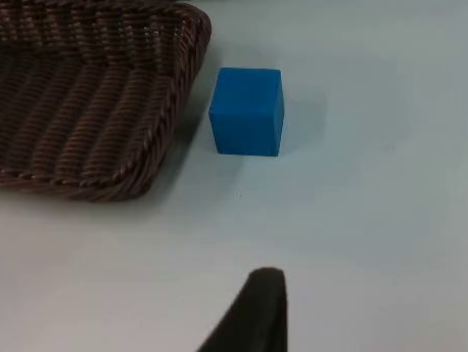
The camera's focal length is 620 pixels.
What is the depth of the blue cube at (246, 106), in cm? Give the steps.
True size: about 6.8 cm
Endpoints: (245, 154), (248, 68)
Size in pixels = sqrt((248 - 245)^2 + (154 - 68)^2) = 86 px
Distance = focal length * true size / size in pixels = 620 * 6.8 / 86 = 49.0 cm
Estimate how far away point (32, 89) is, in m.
0.535
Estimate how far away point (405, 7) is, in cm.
60.4
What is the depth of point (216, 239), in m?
0.449
